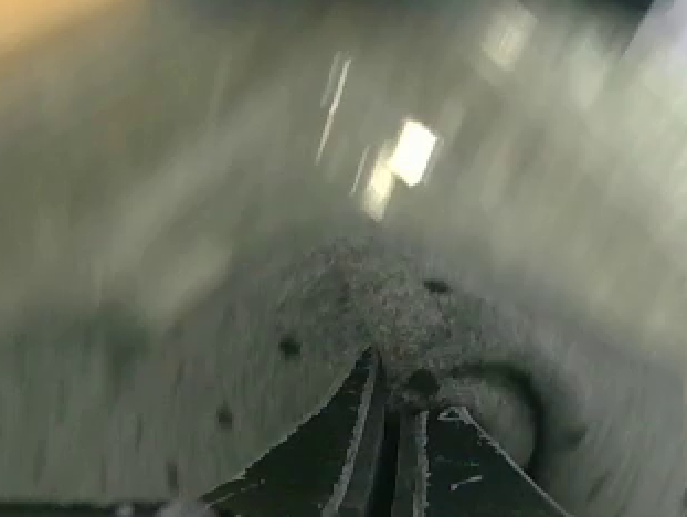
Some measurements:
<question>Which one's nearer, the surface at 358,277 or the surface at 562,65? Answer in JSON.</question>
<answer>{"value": "surface at 358,277"}</answer>
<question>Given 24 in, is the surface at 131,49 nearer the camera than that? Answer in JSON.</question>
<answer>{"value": true}</answer>
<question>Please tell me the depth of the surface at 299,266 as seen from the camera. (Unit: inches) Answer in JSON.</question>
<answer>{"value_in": 16.2}</answer>
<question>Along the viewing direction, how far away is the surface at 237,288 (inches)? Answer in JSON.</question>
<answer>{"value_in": 15.7}</answer>
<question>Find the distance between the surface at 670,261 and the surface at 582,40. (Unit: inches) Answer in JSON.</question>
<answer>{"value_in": 5.8}</answer>
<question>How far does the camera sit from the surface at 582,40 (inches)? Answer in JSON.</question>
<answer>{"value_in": 20.2}</answer>
